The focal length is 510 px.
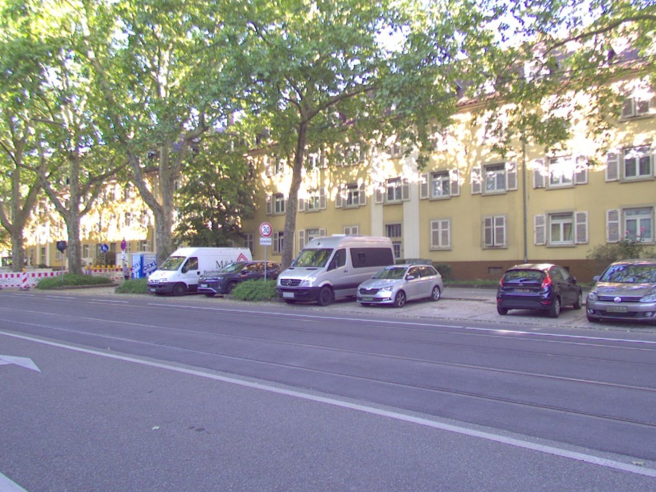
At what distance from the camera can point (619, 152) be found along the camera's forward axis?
948 inches

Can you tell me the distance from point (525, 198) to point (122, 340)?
74.5ft

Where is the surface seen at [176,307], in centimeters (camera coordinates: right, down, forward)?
(-563, 223, 1890)

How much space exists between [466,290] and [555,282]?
414 inches

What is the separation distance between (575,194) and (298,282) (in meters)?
15.8

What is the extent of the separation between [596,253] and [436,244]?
28.7 ft

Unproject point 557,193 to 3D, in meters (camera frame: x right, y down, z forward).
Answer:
(11.84, -2.63, 25.89)

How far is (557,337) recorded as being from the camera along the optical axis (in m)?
9.61

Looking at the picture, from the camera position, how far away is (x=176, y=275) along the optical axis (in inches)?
960

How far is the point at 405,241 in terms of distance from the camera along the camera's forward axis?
3144 cm

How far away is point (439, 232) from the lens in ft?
98.7

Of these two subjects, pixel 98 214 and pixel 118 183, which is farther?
pixel 98 214

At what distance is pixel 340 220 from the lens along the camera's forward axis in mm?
34973

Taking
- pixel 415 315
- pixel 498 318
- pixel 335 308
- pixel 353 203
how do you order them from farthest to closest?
pixel 353 203 → pixel 335 308 → pixel 415 315 → pixel 498 318

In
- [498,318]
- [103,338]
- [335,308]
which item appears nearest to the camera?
[103,338]

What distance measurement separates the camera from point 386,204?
32652 millimetres

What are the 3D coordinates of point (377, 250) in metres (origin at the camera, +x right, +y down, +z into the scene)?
(2.08, 0.20, 21.01)

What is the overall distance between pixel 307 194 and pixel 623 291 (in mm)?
27090

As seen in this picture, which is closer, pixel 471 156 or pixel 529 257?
pixel 529 257

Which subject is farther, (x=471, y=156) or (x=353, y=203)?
(x=353, y=203)

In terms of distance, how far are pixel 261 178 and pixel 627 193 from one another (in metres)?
25.6

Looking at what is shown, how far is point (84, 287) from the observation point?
112ft

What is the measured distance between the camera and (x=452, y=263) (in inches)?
1163
